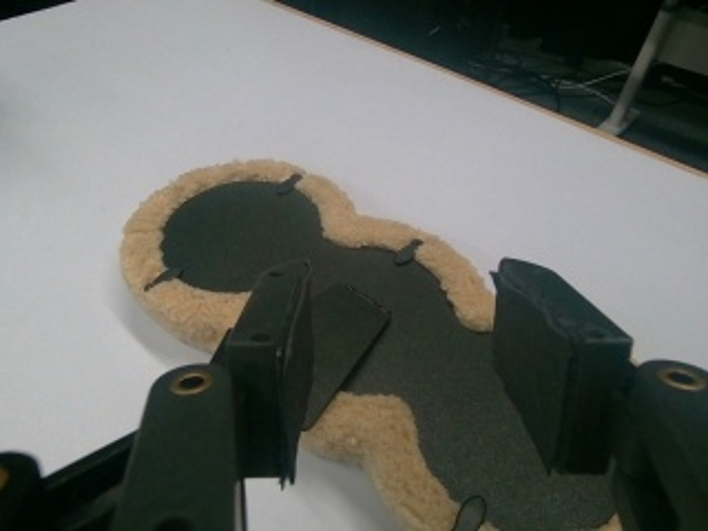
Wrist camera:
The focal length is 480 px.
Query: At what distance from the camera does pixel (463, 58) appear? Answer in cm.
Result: 183.7 cm
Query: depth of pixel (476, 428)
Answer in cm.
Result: 19.5 cm
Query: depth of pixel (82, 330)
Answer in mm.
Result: 255 mm
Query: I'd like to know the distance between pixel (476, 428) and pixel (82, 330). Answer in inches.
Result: 8.0 in
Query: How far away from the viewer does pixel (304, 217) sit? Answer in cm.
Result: 27.8 cm
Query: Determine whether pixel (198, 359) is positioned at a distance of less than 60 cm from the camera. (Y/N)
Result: Y
